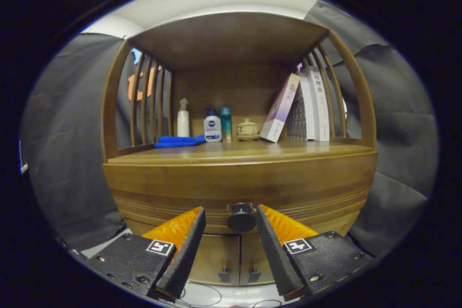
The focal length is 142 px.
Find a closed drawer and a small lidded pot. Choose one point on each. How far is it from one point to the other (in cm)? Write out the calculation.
Closed drawer: at (191, 187), depth ≈ 18.6 cm
Small lidded pot: at (248, 128), depth ≈ 43.4 cm
Offset in the image plane ≈ 17.9 cm
Depth offset = 43.4 - 18.6 = 24.8 cm
Distance = √(offset in the image plane² + depth offset²) = √(17.9² + 24.8²) = 30.6 cm
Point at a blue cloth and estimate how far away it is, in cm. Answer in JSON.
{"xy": [178, 142], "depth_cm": 39.4}
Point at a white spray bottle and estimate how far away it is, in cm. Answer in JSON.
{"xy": [183, 118], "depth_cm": 48.0}
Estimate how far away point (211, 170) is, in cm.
18.1
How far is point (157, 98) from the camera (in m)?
0.419
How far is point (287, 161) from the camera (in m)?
0.174
